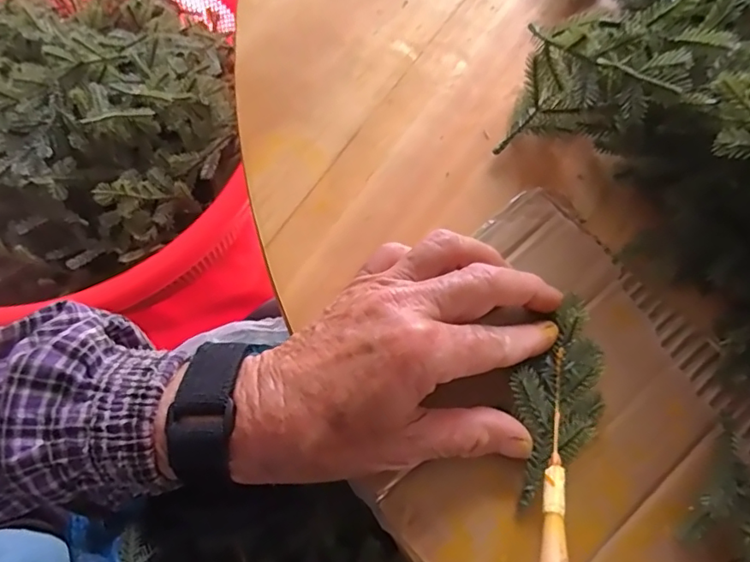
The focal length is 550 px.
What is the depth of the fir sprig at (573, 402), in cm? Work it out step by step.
Endpoints: (573, 294), (518, 510)
True size ~ 10.1 cm
Size in pixels = sqrt((573 - 518)**2 + (510 - 294)**2) = 223 px
Distance from the camera = focal length * true size / size in pixels = 550 * 10.1 / 223 = 24.9 cm
